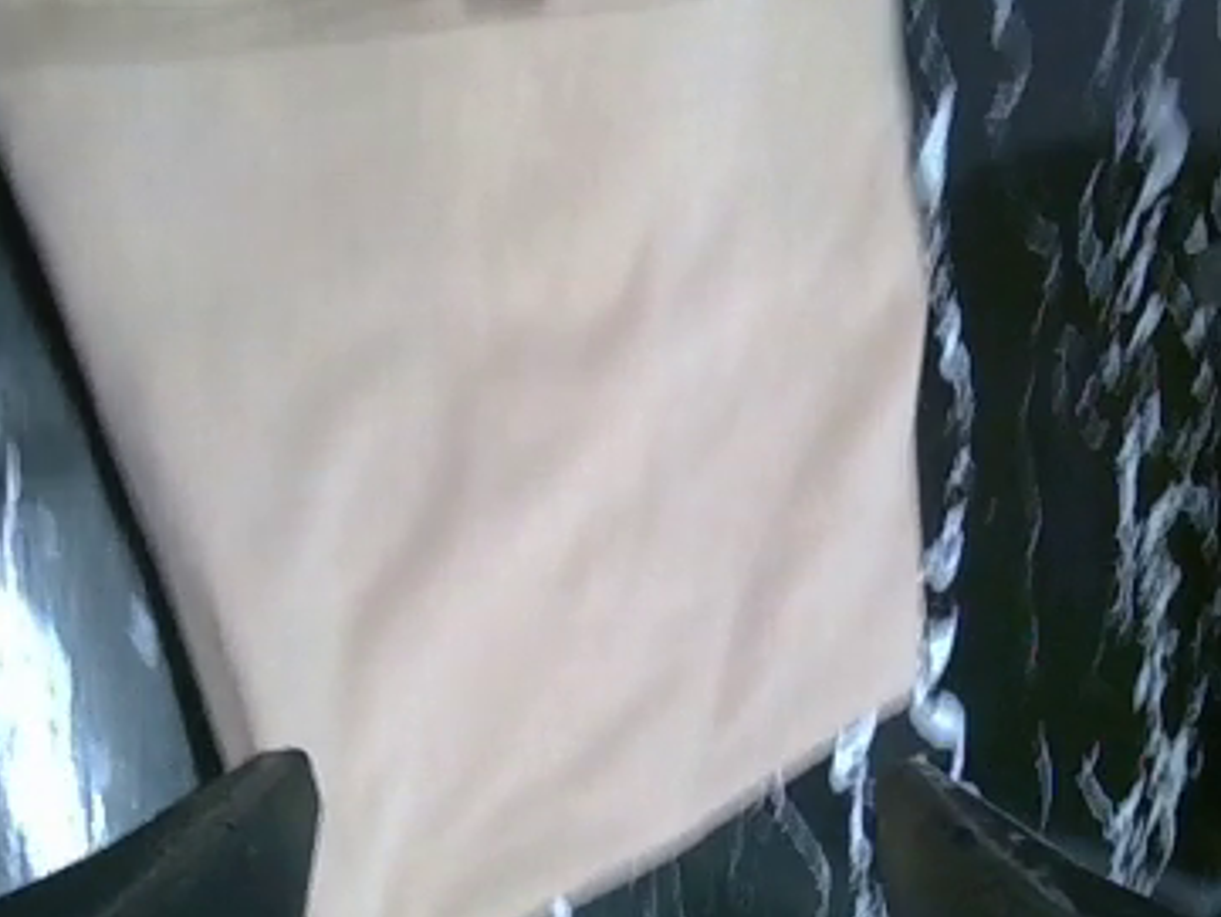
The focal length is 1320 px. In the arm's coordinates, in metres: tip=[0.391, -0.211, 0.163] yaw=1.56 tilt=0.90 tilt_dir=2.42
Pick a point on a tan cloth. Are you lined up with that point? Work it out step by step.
Tan cloth: pixel (495, 316)
Where the gripper would land if it went straight down: (118, 576)
Offset right in the picture ~ 0.079 m
Offset up in the picture ~ 0.051 m
Picture right, in the arm's axes = (cos(yaw), sin(yaw)) = (cos(1.56), sin(1.56)) = (0.011, 1.000)
Picture up, in the arm's axes = (-sin(yaw), cos(yaw)) = (-1.000, 0.011)
Move = offset right * picture right + offset up * picture up = 0.079 * (0.011, 1.000) + 0.051 * (-1.000, 0.011) = (-0.050, 0.080) m
New position = tip + move = (0.391, -0.211) + (-0.050, 0.080) = (0.341, -0.131) m
Distance to move = sqrt((-0.050)**2 + 0.080**2) = 0.094 m
Lined up (within 0.02 m)? 0.094 >= 0.02, so no
